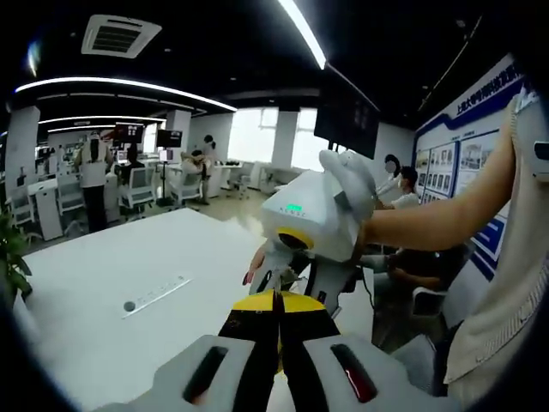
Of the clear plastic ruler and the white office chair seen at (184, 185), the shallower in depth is the clear plastic ruler.
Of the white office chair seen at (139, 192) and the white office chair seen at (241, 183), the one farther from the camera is the white office chair seen at (241, 183).
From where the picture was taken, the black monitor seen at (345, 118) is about 0.757 m away.
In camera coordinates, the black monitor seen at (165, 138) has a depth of 2.855 m.
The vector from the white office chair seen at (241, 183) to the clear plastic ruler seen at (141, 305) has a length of 4.364 m.
